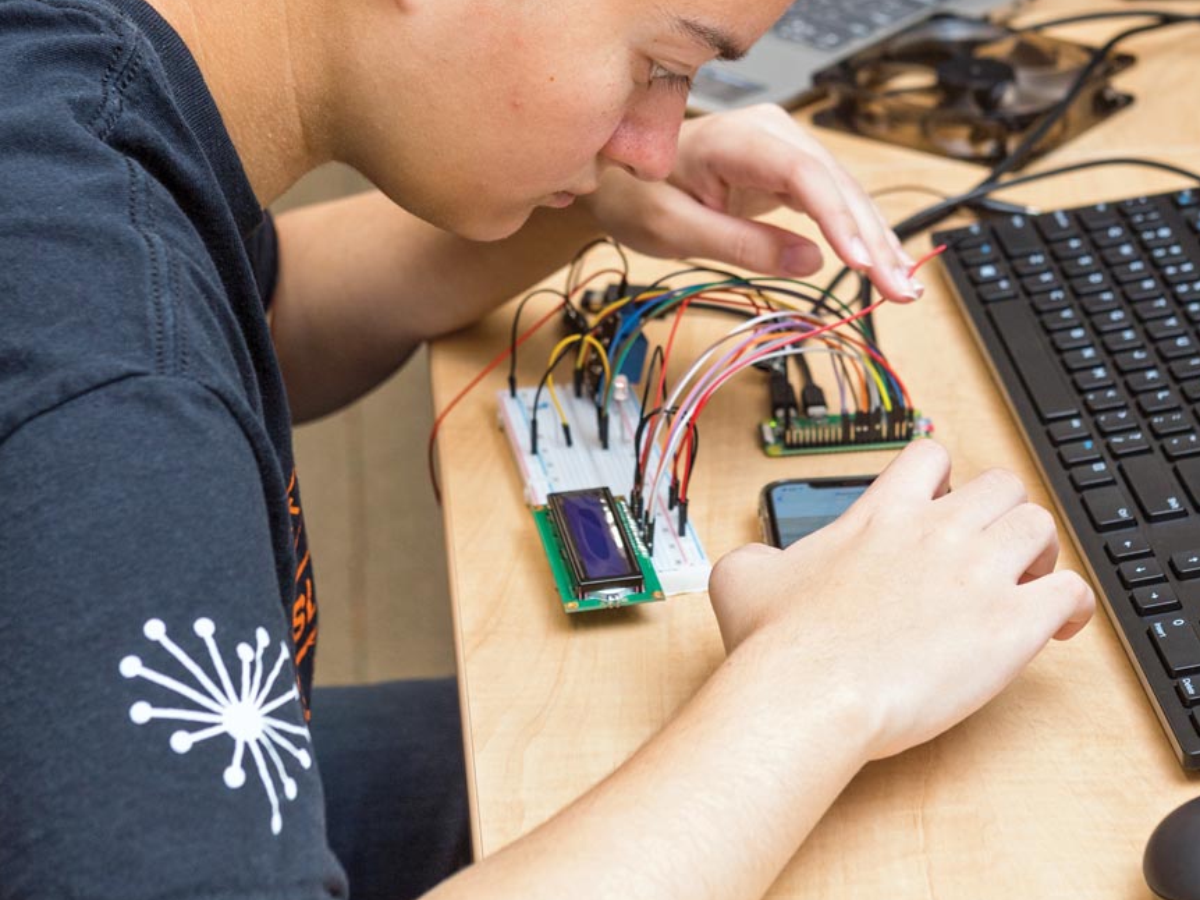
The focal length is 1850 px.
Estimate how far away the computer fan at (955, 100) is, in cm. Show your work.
Edges: (838, 64), (1110, 115)
True size parallel to the image plane ≈ 18.8 cm
Size in pixels = √((1110 − 838)² + (115 − 64)²) = 277 px
Depth = focal length × true size / size in pixels = 1850 × 18.8 / 277 = 125.6 cm
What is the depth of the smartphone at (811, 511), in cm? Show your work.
Edges: (761, 496), (874, 480)
True size parallel to the image plane ≈ 5.4 cm
Size in pixels = √((874 − 761)² + (496 − 480)²) = 114 px
Depth = focal length × true size / size in pixels = 1850 × 5.4 / 114 = 87.6 cm
